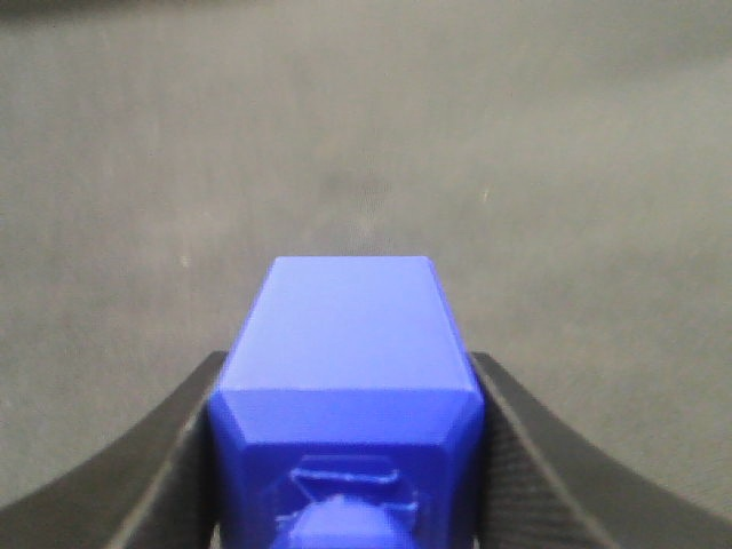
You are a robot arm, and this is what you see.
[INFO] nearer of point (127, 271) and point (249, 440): Point (249, 440)
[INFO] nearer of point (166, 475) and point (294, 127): Point (166, 475)
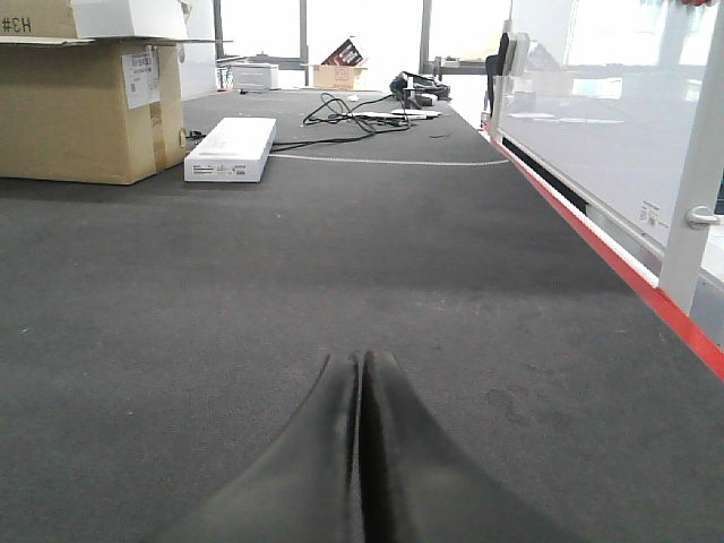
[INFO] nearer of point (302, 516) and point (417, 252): Point (302, 516)
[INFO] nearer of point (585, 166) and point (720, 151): Point (720, 151)
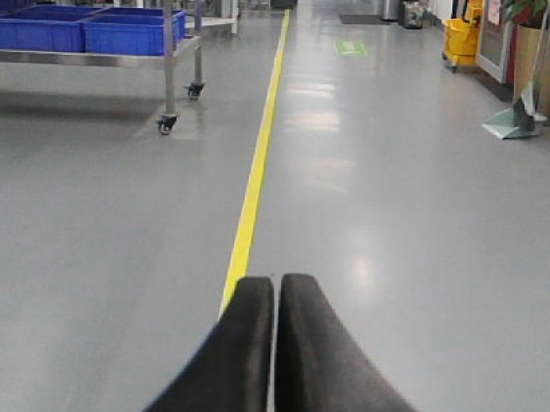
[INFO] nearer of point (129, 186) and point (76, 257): Point (76, 257)
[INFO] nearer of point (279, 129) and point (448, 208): Point (448, 208)
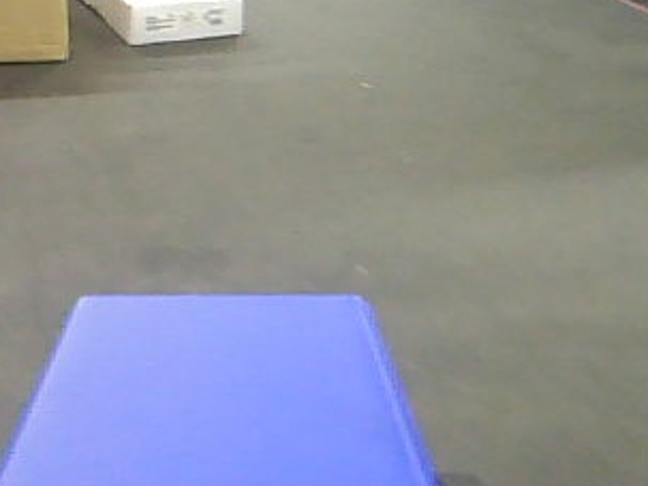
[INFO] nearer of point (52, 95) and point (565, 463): Point (565, 463)
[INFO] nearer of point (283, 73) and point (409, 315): Point (409, 315)
